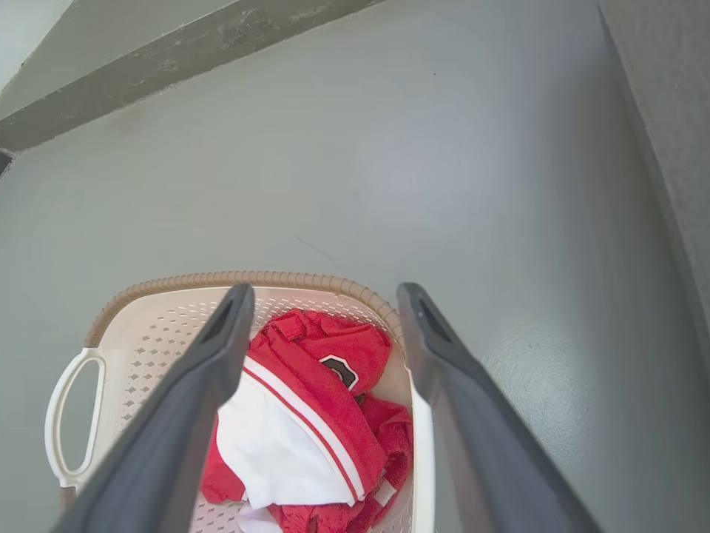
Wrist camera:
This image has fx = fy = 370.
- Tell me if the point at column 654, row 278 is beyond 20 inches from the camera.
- No
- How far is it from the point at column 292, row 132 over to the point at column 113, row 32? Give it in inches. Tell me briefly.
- Just about 14.1 inches.
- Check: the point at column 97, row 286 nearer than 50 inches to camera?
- Yes
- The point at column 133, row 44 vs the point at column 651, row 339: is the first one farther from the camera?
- Yes
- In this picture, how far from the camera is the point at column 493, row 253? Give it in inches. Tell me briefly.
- Roughly 13.6 inches.
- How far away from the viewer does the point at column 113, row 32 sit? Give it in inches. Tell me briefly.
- 20.0 inches from the camera.
